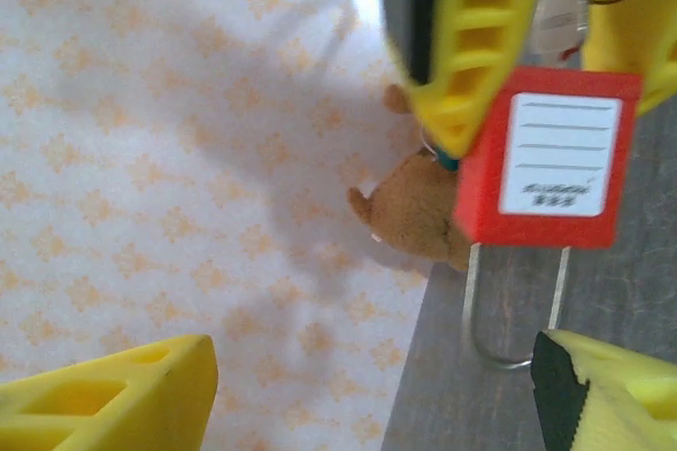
[request] If you read the image row by row starting at the top edge, which of the silver key @ 560,9 or the padlock @ 546,158 comes up first?
a. the padlock
b. the silver key
[reply] b
[request] Taking the top-left corner as the origin, which would have the maximum y pixel coordinate, the padlock @ 546,158 or the silver key @ 560,9?
a. the silver key
b. the padlock
[reply] b
[request] Which way should the silver key @ 560,9 be pushed to move it toward the middle of the photo, right or left?
a. right
b. left
[reply] b
